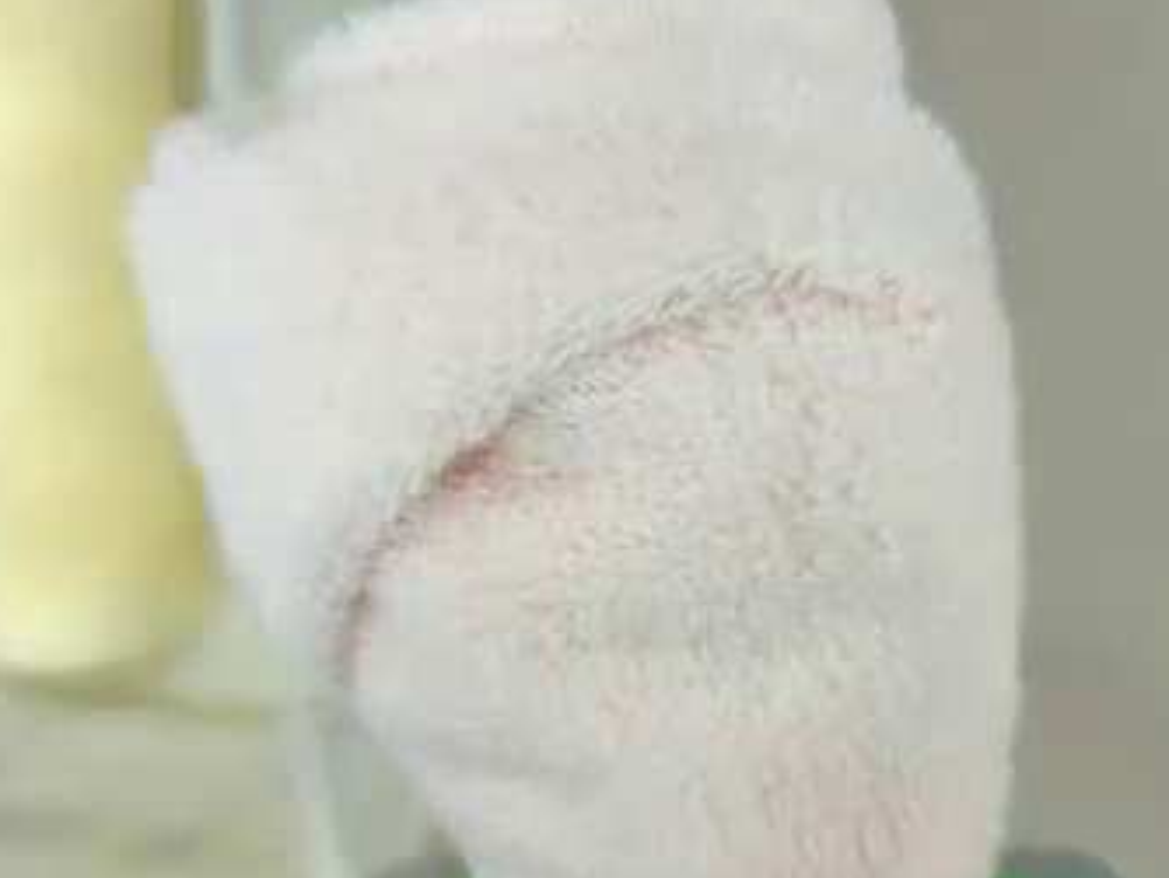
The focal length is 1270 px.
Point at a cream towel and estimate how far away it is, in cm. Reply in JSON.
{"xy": [579, 323], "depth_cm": 9.3}
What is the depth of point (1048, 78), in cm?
33.4
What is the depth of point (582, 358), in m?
0.094
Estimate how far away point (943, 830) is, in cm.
10.8
